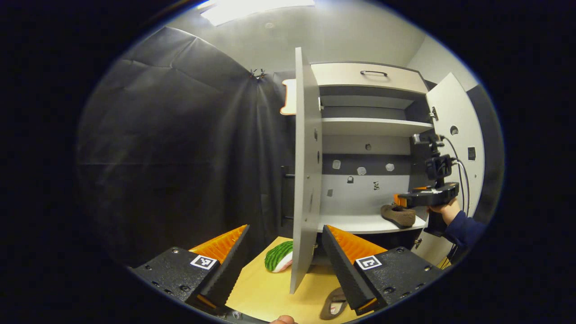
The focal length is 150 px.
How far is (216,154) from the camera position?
0.59 metres

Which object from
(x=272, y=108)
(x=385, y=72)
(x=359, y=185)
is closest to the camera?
(x=385, y=72)

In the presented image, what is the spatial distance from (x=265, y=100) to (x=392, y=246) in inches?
49.81

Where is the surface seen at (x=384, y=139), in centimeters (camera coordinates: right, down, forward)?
(50.5, -14.7, 61.8)

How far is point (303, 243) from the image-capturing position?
29.7 cm

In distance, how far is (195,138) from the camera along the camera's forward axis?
0.47 m

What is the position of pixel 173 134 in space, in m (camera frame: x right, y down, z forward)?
(-0.392, -0.115, 0.366)

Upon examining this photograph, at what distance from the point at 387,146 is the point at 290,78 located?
81.8cm

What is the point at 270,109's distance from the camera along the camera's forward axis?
0.90 metres

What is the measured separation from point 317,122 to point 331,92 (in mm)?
276

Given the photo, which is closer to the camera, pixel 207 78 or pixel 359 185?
pixel 207 78

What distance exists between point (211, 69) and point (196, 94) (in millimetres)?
202

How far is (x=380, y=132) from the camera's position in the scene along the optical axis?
553 mm

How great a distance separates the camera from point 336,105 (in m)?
0.68

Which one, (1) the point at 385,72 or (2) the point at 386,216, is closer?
(1) the point at 385,72

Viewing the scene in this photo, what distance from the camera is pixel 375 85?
0.40 metres

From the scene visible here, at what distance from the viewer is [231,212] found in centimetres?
65.1

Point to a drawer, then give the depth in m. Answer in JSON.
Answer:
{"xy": [369, 76], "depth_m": 0.403}
